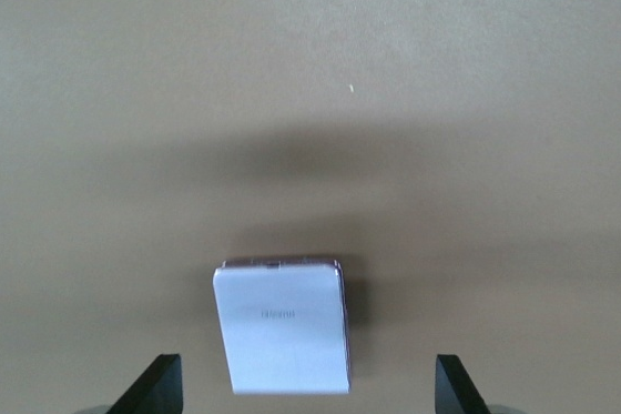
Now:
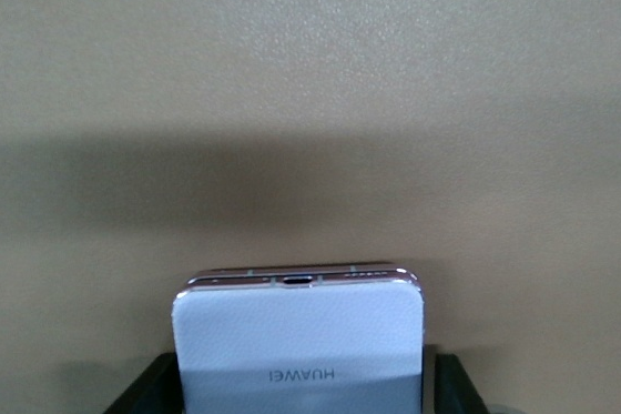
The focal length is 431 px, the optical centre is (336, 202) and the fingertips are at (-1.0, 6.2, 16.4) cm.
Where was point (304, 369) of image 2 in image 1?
[279, 310]
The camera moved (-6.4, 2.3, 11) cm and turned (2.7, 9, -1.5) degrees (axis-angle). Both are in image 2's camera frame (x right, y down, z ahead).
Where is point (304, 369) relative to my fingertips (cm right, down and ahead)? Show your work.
Same point in image 1: (279, 310)
Lens distortion: small
With the camera's turn undone = (279, 310) rotated by (-2.7, -9, 1.5) degrees = (204, 334)
Parallax in x = 204 - 304 = -100 px
Pixels from centre = 204 - 336 = -132 px
Depth = (focal length · move right - pixels from centre · move ahead) / parallax = (431 · (-6.4) - (-132) · 11) / (-100) = (-2758.4 - (-1452)) / (-100) = -1306.4 / (-100) = 13.1 cm
Right of the camera = (x - centre x) · depth / focal length = (304 - 336) · 13.1 / 431 = -1.0 cm
Down from the camera = (y - centre y) · depth / focal length = (369 - 202) · 13.1 / 431 = 5.1 cm
Offset = (right, down, depth) - fingertips = (-1.0, 5.1, 13.1) - (-1.0, 6.2, 16.4) = (0.0, -1.1, -3.3) cm
Is that point where the fingertips would close? maybe
